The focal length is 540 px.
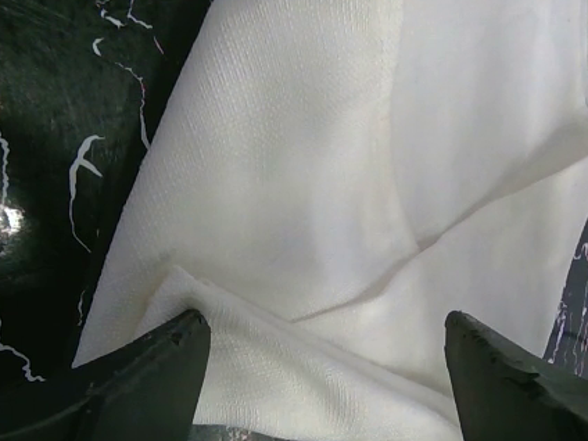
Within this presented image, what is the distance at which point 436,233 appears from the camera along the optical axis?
8.63 inches

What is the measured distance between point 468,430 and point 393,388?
84mm

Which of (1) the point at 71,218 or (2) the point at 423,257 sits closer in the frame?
(1) the point at 71,218

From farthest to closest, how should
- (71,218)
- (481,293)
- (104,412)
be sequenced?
(481,293), (71,218), (104,412)

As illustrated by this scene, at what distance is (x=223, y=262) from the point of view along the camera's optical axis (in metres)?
0.16

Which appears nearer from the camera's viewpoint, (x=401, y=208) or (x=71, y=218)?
(x=71, y=218)

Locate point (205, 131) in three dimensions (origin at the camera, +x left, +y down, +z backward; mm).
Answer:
(22, -23, -143)

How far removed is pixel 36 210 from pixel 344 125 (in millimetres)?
92

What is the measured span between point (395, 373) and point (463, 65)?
12.5cm

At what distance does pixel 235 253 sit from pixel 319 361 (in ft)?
0.15

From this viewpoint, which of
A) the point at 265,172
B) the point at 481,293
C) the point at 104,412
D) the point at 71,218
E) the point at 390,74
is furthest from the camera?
the point at 481,293

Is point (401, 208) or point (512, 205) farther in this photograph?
point (512, 205)

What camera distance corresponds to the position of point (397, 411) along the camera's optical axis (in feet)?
0.66

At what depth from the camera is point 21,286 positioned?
124 millimetres

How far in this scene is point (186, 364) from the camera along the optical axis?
13.9 centimetres

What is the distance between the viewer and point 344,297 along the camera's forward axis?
0.623 feet

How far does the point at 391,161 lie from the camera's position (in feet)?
0.64

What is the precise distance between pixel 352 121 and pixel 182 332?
0.280ft

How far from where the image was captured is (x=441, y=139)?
211 mm

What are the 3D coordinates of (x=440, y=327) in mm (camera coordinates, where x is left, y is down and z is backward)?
(-62, 46, -224)

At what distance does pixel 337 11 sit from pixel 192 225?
0.245 feet

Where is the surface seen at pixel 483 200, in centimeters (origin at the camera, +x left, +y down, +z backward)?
(-8.4, -0.9, -23.6)

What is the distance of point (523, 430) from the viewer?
8.7 centimetres
